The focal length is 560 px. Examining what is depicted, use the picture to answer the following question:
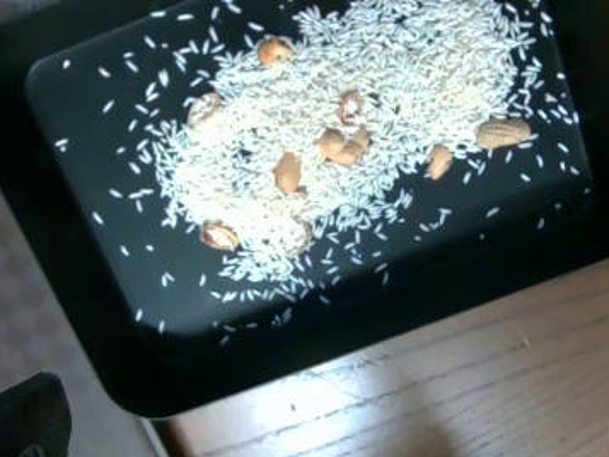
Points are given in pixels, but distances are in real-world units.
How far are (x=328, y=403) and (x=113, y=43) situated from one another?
0.717 feet

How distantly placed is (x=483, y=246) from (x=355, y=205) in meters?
0.071

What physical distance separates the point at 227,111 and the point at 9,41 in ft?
0.317

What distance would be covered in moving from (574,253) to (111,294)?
23.4 centimetres

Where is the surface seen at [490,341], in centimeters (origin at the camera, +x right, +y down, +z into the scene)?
(10.4, 6.3, 30.3)

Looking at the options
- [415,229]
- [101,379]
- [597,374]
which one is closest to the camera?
[101,379]

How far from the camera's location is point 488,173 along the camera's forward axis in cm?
27.8

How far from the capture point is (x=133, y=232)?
0.943 ft

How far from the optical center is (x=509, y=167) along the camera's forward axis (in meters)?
0.277

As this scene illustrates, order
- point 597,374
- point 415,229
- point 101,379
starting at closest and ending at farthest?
point 101,379 → point 415,229 → point 597,374

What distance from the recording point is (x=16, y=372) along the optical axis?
0.305m

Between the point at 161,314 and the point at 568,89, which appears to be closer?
the point at 568,89

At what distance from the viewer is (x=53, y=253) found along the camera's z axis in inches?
10.21

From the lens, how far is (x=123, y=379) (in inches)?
10.86

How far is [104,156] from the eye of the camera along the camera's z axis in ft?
0.914

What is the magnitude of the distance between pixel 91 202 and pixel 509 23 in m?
0.225

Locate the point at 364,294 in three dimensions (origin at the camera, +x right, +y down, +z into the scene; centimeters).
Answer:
(3.2, 3.5, 29.3)

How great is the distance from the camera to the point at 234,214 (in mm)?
281

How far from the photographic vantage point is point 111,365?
0.273 m

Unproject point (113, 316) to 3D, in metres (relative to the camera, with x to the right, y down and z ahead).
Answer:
(-0.097, 0.045, 0.288)

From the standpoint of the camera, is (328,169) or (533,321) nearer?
(328,169)

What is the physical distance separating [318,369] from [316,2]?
0.191 m

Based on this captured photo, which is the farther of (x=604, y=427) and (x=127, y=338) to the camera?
(x=604, y=427)
